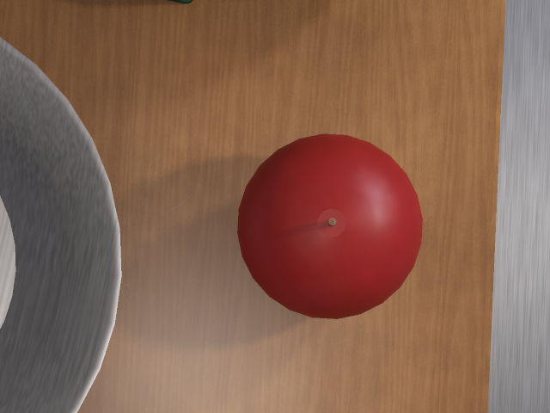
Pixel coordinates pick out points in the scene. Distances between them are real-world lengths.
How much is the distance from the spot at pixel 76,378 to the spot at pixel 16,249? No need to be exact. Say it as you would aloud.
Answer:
six centimetres
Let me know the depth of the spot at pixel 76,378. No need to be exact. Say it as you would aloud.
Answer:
fifty centimetres
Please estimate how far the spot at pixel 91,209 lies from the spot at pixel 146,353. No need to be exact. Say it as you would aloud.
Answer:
six centimetres
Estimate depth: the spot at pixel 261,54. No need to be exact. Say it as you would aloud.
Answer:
fifty-three centimetres
